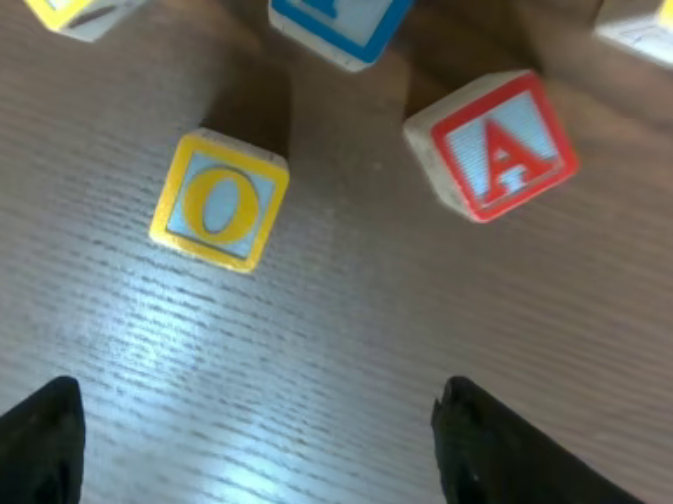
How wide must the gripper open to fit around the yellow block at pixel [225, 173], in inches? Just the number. 1.2
